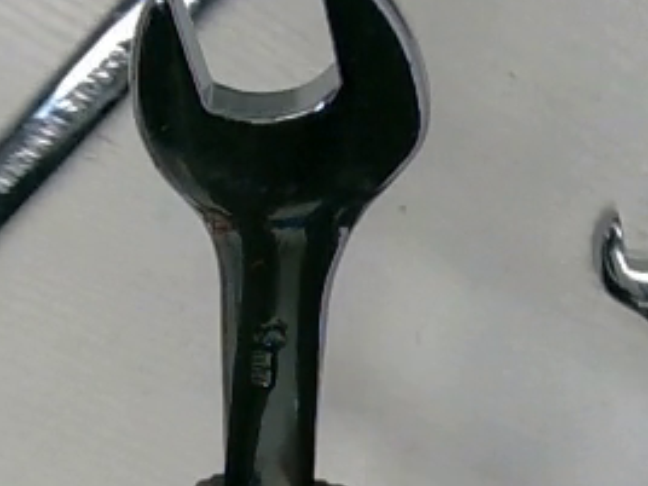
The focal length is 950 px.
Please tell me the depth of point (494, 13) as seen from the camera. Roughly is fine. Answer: 8 in
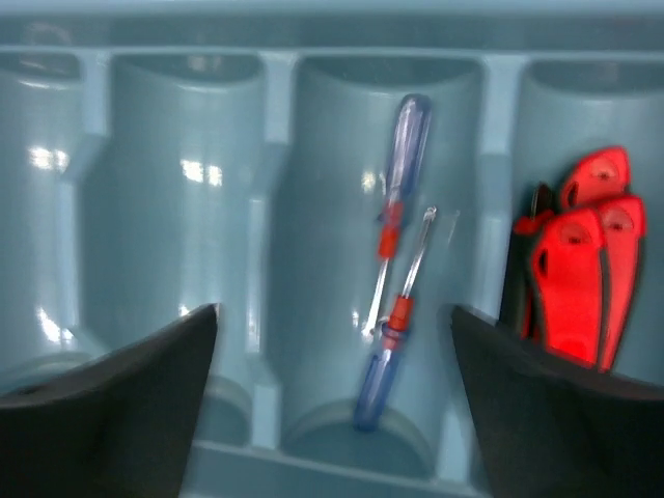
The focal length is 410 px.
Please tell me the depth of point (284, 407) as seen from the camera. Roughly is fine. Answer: 10 in
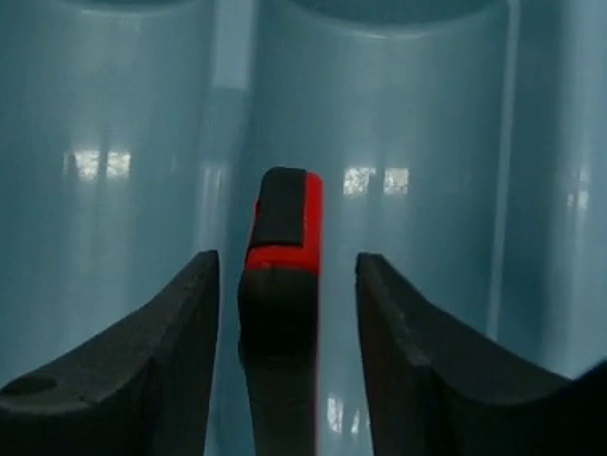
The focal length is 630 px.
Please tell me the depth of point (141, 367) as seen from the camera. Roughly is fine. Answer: 3 in
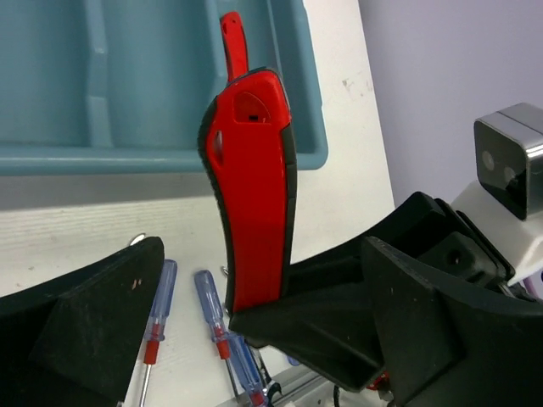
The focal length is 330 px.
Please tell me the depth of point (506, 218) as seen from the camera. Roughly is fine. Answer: 7 in
